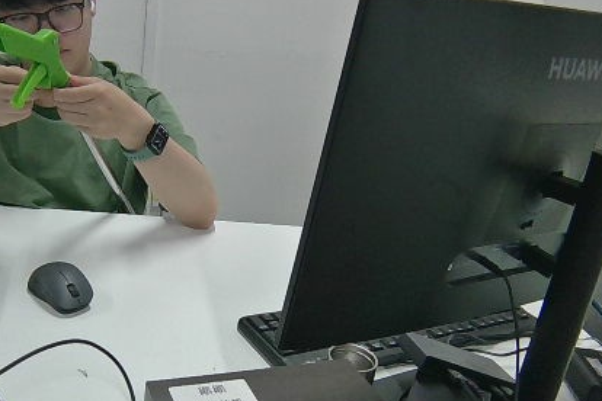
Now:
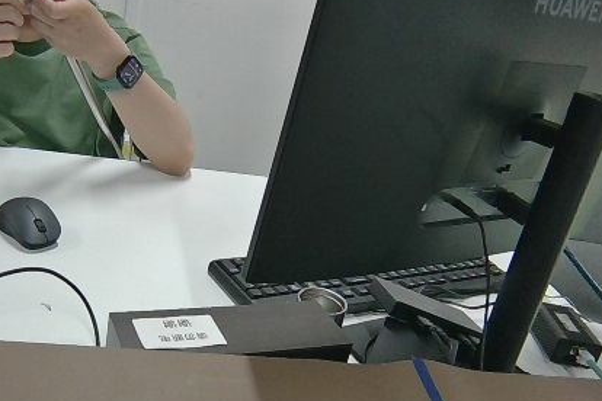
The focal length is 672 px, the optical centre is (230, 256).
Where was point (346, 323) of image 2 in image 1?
[377, 377]
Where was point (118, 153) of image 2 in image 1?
[143, 209]
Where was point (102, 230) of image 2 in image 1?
[132, 290]
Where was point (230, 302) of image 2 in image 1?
[262, 362]
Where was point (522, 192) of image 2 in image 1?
[546, 245]
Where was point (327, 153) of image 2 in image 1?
[354, 224]
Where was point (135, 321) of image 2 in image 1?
[172, 389]
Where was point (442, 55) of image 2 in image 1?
[461, 126]
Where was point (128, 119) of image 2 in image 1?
[153, 179]
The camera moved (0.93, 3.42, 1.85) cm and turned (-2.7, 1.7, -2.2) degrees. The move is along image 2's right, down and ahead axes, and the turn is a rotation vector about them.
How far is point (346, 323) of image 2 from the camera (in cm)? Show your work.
In image 1: (377, 377)
Lens distortion: small
Corrected for the turn = (377, 377) rotated by (2.7, -1.7, 2.2) degrees = (351, 349)
Shift in y = 349 - 323 = 26 px
Pixels from centre = 349 - 256 = 93 px
Depth = (focal length * move down - pixels from centre * move ahead) / shift = (672 * 3.42 - 93 * 1.85) / 26 = (2298.24 - 172.05) / 26 = 2126.19 / 26 = 81.8 cm
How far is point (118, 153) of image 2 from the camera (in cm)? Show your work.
In image 1: (143, 209)
Lens distortion: small
Corrected for the turn = (143, 209) rotated by (2.7, -1.7, 2.2) degrees = (125, 173)
Shift in y = 173 - 153 = 20 px
Pixels from centre = 173 - 256 = -83 px
Depth = (focal length * move down - pixels from centre * move ahead) / shift = (672 * 3.42 - (-83) * 1.85) / 20 = (2298.24 - (-153.55)) / 20 = 2451.79 / 20 = 122.6 cm
